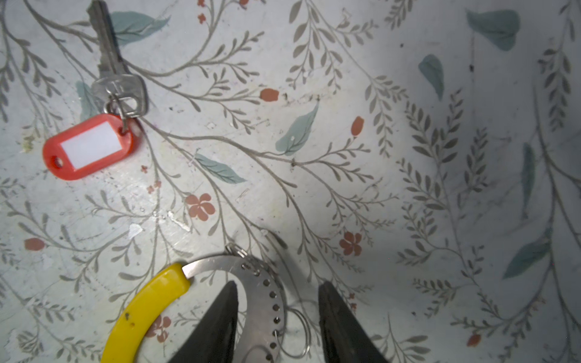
- Estimate the camera's range to the spot at [38, 122]. [centimetres] Just the number.
= 10.4
- Could you estimate how far the spot at [412, 239] is from the camera in centimetres? Just the number.
= 12.3
- camera to the spot at [75, 45] distance pls
[centimetres] Just the number.
= 10.0
- The spot at [139, 234] is how far from the camera in centimetres? Just the number.
= 11.5
- The spot at [136, 339]: less than 29 centimeters from camera?
= Yes.
- Estimate depth: the spot at [180, 273]. [centimetres] Just the number.
= 11.6
- The spot at [72, 39] — depth in centimetres? Just the number.
= 10.0
- What's the as-the-crow-flies distance from the spot at [38, 122] to the spot at [136, 339] in centimetres? Just the number.
= 12.3
